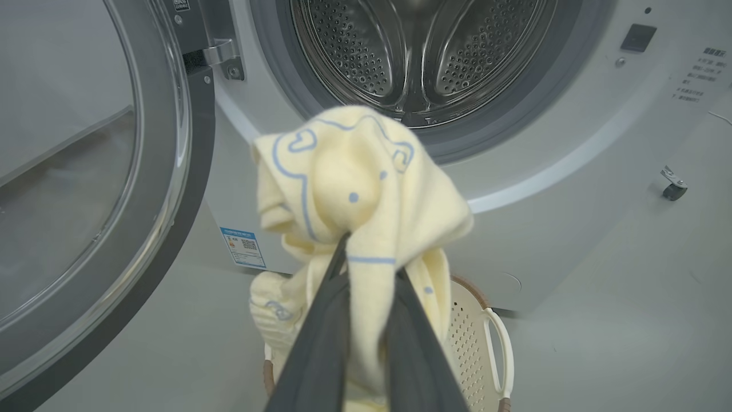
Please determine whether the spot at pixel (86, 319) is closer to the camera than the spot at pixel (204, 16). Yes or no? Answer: Yes
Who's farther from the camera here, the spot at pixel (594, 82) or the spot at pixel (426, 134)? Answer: spot at pixel (426, 134)
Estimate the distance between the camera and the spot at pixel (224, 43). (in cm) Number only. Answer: 27.7
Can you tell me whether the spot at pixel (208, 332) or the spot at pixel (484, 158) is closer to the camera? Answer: spot at pixel (484, 158)
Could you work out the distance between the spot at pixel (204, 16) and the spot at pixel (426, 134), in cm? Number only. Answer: 26.0
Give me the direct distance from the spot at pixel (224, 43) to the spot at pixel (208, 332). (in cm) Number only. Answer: 45.6
